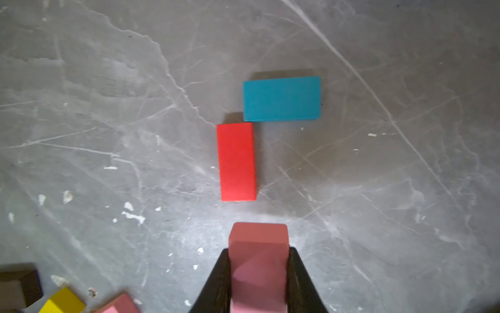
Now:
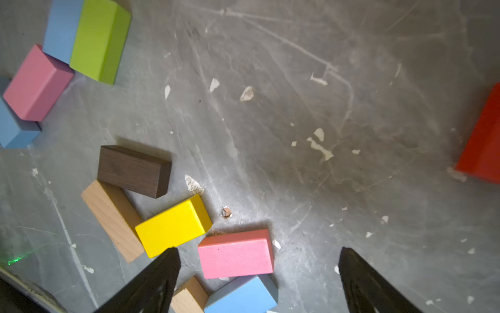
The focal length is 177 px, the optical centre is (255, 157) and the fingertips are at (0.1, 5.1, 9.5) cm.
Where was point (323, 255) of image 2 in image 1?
[172, 296]
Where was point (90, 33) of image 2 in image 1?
out of view
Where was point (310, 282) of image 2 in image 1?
out of view
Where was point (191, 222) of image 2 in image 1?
out of view
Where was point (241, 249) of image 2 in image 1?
out of view
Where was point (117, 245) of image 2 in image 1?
out of view
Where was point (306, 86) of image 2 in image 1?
[104, 175]
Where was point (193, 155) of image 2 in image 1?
[49, 258]
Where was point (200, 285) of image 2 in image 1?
out of view
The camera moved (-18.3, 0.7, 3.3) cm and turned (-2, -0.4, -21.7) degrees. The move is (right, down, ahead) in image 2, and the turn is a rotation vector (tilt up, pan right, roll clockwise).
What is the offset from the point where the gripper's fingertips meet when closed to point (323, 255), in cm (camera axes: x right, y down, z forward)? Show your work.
Match in image 1: (172, 296)
Lens distortion: small
Without the rotation = (172, 296) rotated by (2, 0.4, 21.7) degrees = (132, 247)
Disparity in x = 132 - 323 = -191 px
Pixels from centre = 132 - 255 = -123 px
Depth = (focal length · move right - pixels from centre · move ahead) / disparity = (177 · (-18.3) - (-123) · 3.3) / (-191) = (-3239.1 - (-405.9)) / (-191) = -2833.2 / (-191) = 14.8 cm
Right of the camera ≈ 5.7 cm
Down from the camera ≈ 7.7 cm
Offset = (right, down, depth) - fingertips = (5.7, 7.7, 14.8) - (0.1, 5.1, 9.5) = (5.6, 2.6, 5.3) cm
Between the fingers? no
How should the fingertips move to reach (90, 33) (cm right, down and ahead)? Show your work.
Match in image 1: out of view, so can't triangulate
Depth ≈ 14.6 cm
Right of the camera ≈ -13.7 cm
Down from the camera ≈ -9.6 cm
Offset = (right, down, depth) - fingertips = (-13.7, -9.6, 14.6) - (0.1, 5.1, 9.5) = (-13.8, -14.7, 5.1) cm
Between the fingers? no
